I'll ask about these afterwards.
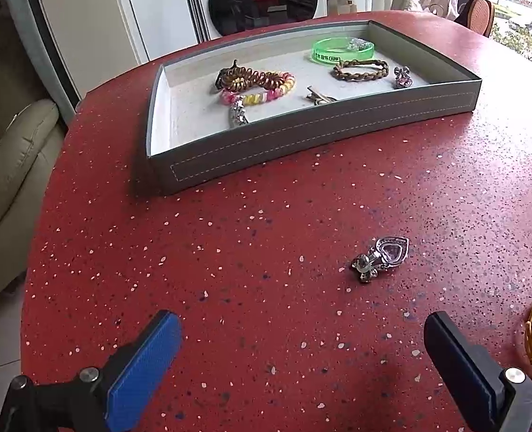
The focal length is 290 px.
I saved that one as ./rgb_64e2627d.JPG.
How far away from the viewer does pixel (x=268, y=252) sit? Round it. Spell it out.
Sixteen centimetres.
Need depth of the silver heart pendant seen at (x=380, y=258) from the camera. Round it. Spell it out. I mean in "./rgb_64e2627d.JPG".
Fourteen centimetres.
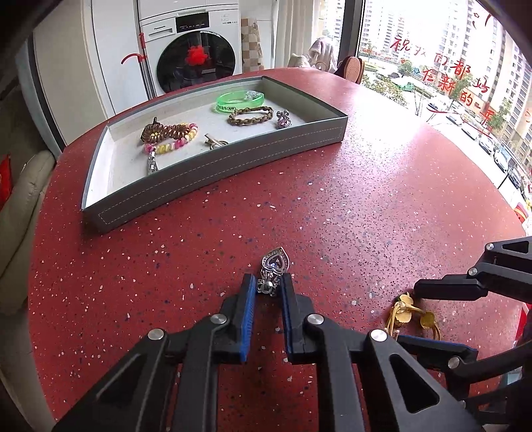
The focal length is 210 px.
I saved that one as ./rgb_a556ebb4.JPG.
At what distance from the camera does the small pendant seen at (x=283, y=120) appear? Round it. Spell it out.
Twenty-three centimetres.
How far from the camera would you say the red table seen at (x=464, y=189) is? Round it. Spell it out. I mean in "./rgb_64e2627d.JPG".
Seventeen centimetres.
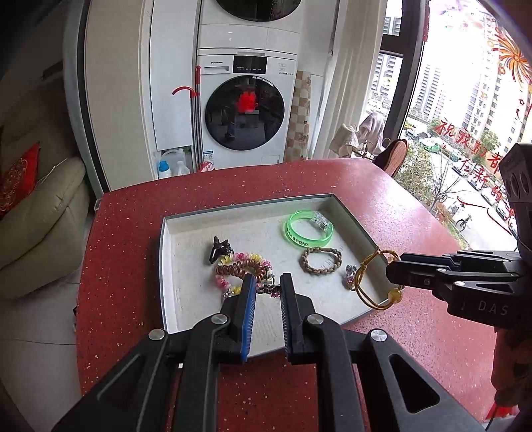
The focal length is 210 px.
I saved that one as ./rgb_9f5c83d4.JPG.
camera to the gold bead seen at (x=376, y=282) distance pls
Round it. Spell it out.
Twenty-seven centimetres.
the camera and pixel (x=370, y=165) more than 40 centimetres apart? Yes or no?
Yes.
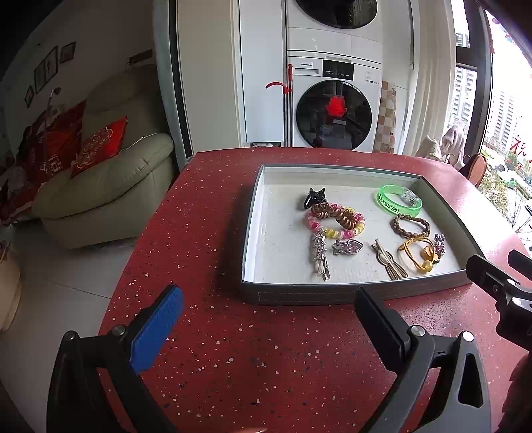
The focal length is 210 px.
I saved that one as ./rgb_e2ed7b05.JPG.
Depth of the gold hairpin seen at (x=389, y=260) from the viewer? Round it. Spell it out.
Nineteen centimetres.
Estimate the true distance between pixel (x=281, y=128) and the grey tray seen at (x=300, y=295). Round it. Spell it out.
One hundred twenty-four centimetres.
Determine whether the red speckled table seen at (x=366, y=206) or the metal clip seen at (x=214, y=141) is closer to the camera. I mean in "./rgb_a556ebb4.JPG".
The red speckled table.
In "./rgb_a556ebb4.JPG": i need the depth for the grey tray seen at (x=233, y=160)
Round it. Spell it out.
Seventeen centimetres.
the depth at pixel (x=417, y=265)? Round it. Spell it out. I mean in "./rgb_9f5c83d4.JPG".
Twelve centimetres.
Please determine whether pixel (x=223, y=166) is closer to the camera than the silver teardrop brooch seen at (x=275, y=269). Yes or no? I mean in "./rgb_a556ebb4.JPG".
No.
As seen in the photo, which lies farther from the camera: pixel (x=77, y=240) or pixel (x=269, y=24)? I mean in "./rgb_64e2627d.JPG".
Pixel (x=269, y=24).
